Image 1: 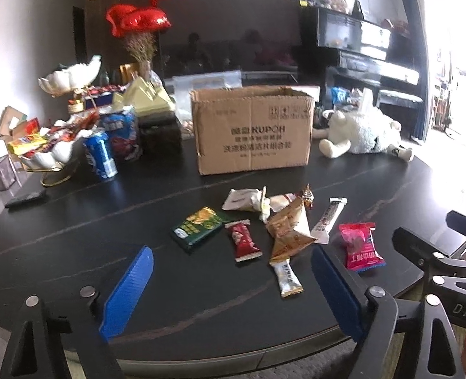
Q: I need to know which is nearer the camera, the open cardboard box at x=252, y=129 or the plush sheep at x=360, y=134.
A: In this photo, of the open cardboard box at x=252, y=129 and the plush sheep at x=360, y=134, the one closer to the camera is the open cardboard box.
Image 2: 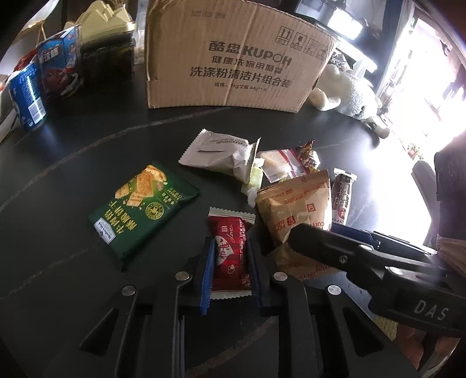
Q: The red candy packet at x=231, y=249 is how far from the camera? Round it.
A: Seen from the camera, the red candy packet at x=231, y=249 lies at a depth of 4 inches.
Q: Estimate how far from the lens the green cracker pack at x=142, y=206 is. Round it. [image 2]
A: The z-distance from the camera to the green cracker pack at x=142, y=206 is 5 inches.
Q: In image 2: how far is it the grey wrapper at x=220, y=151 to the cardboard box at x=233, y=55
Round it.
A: The grey wrapper at x=220, y=151 and the cardboard box at x=233, y=55 are 5 inches apart.
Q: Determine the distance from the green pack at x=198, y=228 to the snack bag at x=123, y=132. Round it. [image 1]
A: The green pack at x=198, y=228 and the snack bag at x=123, y=132 sit about 12 inches from each other.
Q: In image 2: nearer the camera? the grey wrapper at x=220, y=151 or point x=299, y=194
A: Comparing the grey wrapper at x=220, y=151 and point x=299, y=194, the smaller distance from the camera belongs to point x=299, y=194.
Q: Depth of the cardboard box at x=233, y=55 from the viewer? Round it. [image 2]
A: The depth at the cardboard box at x=233, y=55 is 6 inches.
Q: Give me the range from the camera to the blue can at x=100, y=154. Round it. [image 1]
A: From the lens, the blue can at x=100, y=154 is about 16 inches away.
